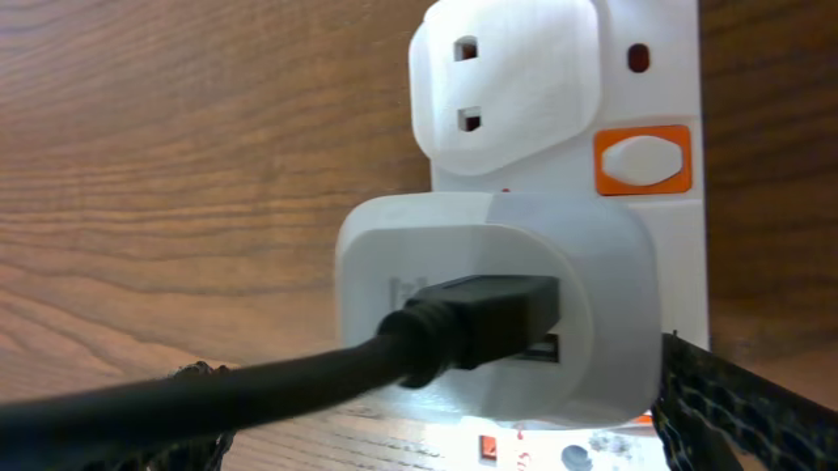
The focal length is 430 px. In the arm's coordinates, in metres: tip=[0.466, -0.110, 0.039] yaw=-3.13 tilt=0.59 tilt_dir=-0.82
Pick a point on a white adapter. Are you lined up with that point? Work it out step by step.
White adapter: pixel (554, 80)
Going straight down, the gripper lands at: (414, 389)
Error right in the image ≈ 0.028 m
Error up in the image ≈ 0.071 m
Image right, in the arm's axes = (cos(yaw), sin(yaw)) = (cos(-3.13), sin(-3.13)) = (-1.000, -0.012)
Image up, in the arm's axes = (-sin(yaw), cos(yaw)) = (0.012, -1.000)
Move = error right · image right + error up · image up = 0.028 · (-1.000, -0.012) + 0.071 · (0.012, -1.000) = (-0.027, -0.071) m
New position = tip + move = (0.466, -0.110) + (-0.027, -0.071) = (0.439, -0.181) m
Distance to move = √((-0.027)² + (-0.071)²) = 0.076 m
Lined up (within 0.02 m)? 0.076 ≥ 0.02, so no
